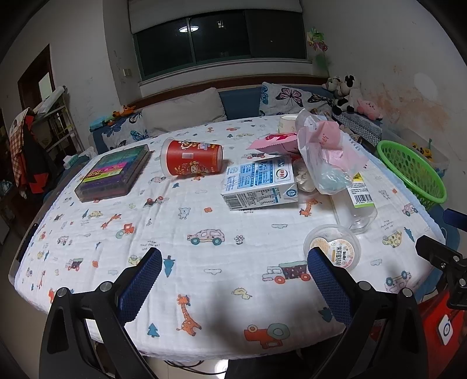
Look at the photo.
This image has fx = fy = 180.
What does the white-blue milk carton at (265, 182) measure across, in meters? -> 0.072 m
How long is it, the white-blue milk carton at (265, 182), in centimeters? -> 10.3 cm
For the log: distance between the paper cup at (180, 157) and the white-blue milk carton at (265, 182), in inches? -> 7.2 in
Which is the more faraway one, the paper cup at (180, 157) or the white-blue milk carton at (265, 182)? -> the paper cup
